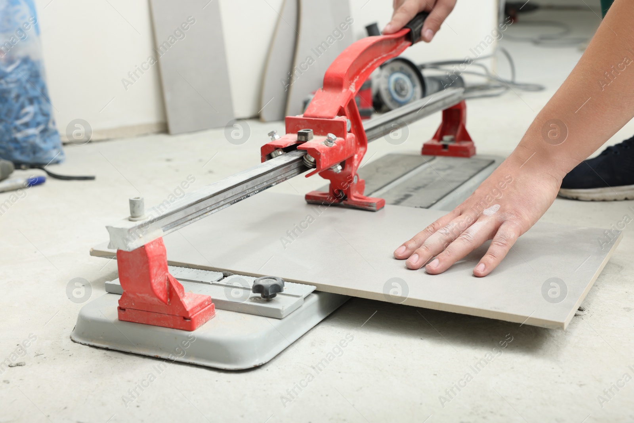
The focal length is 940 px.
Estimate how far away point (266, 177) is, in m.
1.165
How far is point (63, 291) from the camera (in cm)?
121.1
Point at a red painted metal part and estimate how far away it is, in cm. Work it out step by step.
Pixel: (336, 120)
Opposite edges: (318, 203), (366, 37)
Span in pixels = sqrt((366 - 318)^2 + (203 - 37)^2) = 173 px
Actual span: about 24.9 cm
Depth = focal length * actual span / span in pixels = 940 * 24.9 / 173 = 135.3 cm
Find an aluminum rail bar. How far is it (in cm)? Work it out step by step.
Pixel: (255, 179)
Opposite edges: (108, 245), (461, 90)
Span in pixels = sqrt((461 - 108)^2 + (245 - 90)^2) = 386 px
Actual span: about 44.7 cm
Depth = focal length * actual span / span in pixels = 940 * 44.7 / 386 = 108.9 cm
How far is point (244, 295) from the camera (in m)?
1.087
